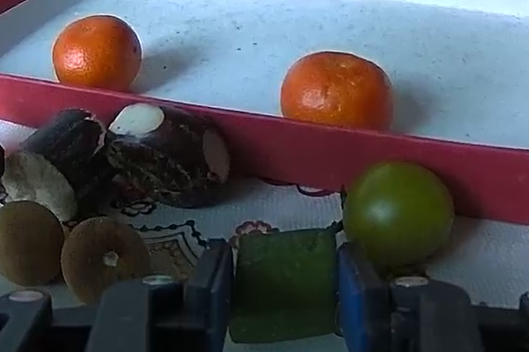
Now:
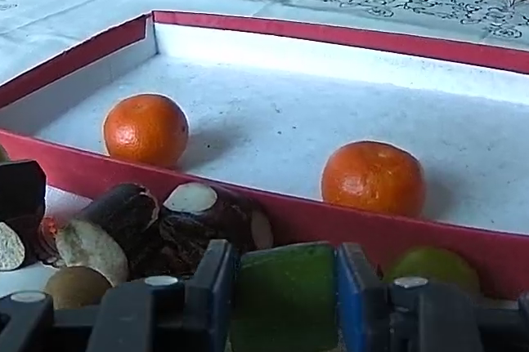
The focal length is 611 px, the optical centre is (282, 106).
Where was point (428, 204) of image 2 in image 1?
[396, 117]
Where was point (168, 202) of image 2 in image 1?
[114, 126]
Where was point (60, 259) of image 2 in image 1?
[8, 195]
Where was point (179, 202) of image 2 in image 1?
[125, 125]
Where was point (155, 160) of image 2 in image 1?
[106, 84]
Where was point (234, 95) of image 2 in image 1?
[192, 14]
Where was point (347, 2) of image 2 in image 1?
out of view
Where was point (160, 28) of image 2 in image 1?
out of view
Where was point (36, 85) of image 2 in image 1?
out of view
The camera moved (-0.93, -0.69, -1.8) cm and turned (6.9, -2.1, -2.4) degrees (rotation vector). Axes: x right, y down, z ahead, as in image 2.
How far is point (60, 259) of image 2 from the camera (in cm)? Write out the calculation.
Match in image 1: (8, 195)
Lens distortion: too large to triangulate
Depth ≈ 24.2 cm
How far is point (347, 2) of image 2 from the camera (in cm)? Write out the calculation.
Match in image 1: out of view, so can't triangulate
Depth ≈ 60.0 cm
